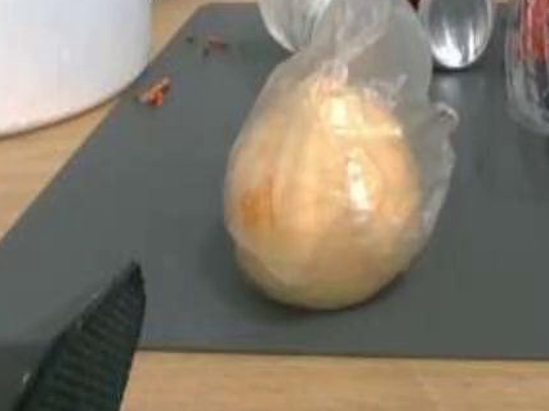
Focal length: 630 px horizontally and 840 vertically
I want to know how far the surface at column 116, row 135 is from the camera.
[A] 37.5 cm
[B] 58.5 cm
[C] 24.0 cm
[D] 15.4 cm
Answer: [A]
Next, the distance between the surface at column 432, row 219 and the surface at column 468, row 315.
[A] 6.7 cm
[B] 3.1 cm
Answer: [B]
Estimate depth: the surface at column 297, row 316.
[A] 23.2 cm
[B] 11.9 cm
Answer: [A]
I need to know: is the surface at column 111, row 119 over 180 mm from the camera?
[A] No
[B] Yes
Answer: [B]
